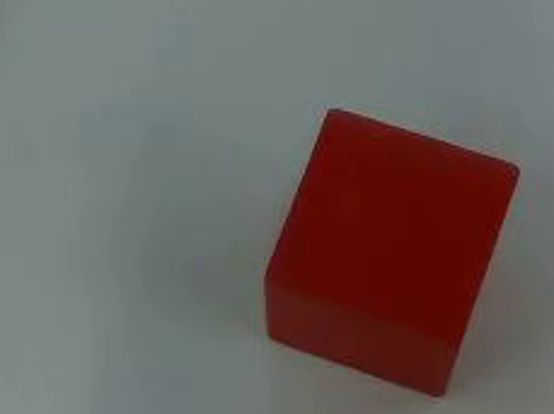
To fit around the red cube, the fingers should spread 4.7 centimeters.
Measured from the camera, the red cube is 34.4 centimeters away.
